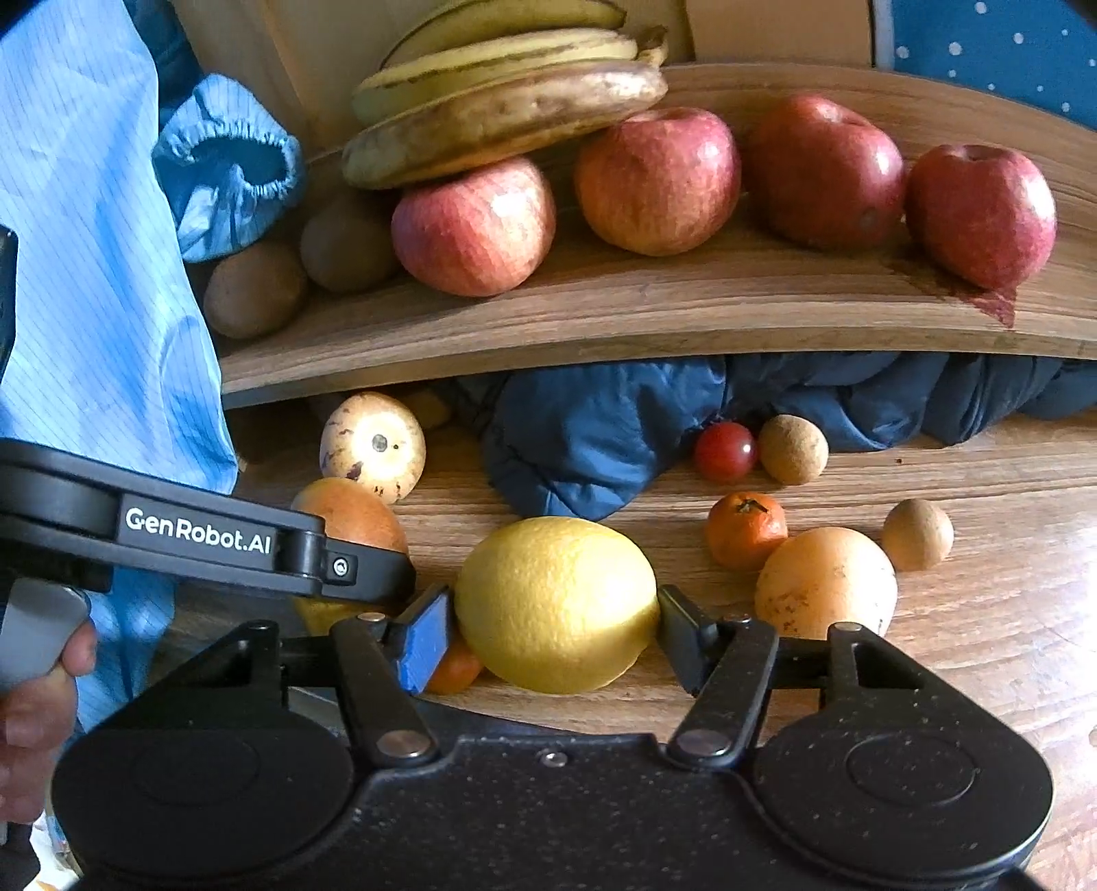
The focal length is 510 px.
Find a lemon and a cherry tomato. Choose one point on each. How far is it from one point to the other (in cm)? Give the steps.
Lemon: at (554, 598), depth ~ 12.2 cm
Cherry tomato: at (725, 456), depth ~ 19.1 cm
Gap across the image ~ 7.6 cm
Depth gap = 19.1 - 12.2 = 6.9 cm
Distance = sqrt(gap across the image**2 + depth gap**2) = sqrt(7.6**2 + 6.9**2) = 10.3 cm
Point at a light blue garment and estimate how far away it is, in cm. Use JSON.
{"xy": [230, 168], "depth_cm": 18.1}
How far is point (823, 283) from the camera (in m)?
0.162
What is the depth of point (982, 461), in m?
0.171
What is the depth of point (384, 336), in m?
0.205
